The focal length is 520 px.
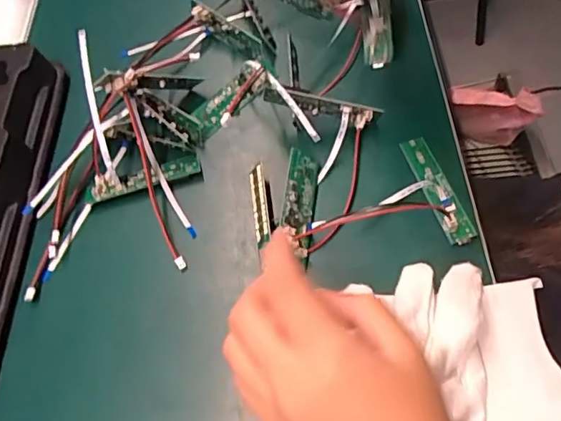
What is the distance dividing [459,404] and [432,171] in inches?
5.90

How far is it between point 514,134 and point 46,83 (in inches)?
32.62

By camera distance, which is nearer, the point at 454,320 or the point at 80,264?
the point at 454,320

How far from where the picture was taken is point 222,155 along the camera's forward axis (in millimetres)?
380

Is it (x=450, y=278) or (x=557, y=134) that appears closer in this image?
(x=450, y=278)

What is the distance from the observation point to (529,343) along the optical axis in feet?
0.897

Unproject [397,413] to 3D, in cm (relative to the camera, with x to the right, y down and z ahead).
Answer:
(4.4, 7.6, 19.2)

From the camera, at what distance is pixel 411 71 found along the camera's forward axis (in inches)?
15.25

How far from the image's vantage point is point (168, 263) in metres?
0.343

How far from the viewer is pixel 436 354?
26.5 centimetres

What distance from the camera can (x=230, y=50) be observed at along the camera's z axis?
43.6cm

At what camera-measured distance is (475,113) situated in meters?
0.981

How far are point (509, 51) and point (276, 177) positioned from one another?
2.934 feet

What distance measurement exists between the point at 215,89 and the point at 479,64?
2.751 feet

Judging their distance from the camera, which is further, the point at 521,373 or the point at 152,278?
the point at 152,278

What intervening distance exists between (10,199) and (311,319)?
26.0 centimetres

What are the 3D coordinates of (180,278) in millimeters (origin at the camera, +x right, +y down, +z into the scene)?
(-64, 44, 338)

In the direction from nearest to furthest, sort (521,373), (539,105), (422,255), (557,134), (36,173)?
1. (521,373)
2. (422,255)
3. (36,173)
4. (539,105)
5. (557,134)

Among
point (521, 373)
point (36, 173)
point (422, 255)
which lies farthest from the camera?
point (36, 173)

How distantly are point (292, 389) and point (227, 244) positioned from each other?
16.2 centimetres

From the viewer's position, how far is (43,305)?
13.29 inches

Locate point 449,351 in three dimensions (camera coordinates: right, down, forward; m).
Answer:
(0.087, 0.072, 0.264)

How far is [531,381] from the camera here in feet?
0.867
